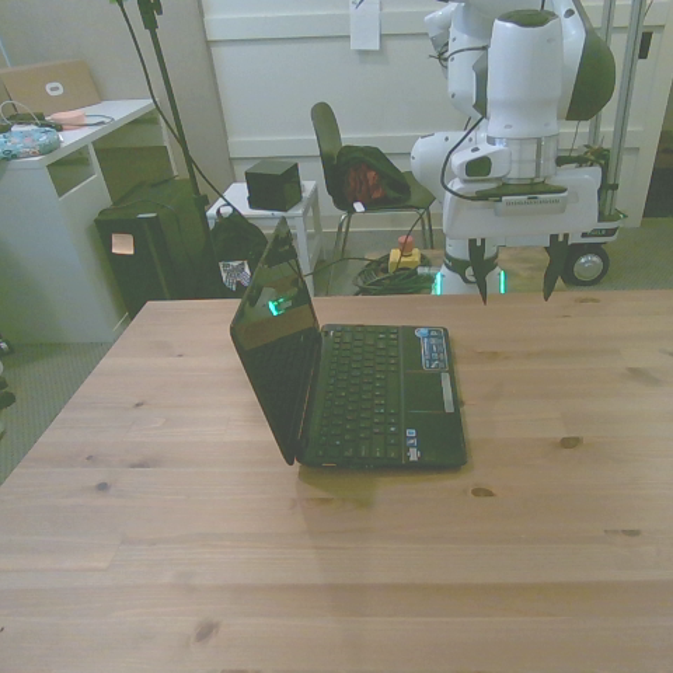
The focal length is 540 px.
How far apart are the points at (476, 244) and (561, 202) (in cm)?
11.7
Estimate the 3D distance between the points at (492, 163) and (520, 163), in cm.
3.2
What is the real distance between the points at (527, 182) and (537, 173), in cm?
2.0
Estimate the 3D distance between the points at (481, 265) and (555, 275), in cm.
10.2
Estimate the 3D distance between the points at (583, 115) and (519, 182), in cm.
14.4
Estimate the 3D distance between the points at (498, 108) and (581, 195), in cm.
15.1
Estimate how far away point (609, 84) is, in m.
0.680
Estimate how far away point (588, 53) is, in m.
0.667
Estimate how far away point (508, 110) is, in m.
0.621
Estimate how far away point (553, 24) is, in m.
0.583
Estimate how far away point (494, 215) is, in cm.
69.0
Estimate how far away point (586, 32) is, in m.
0.702
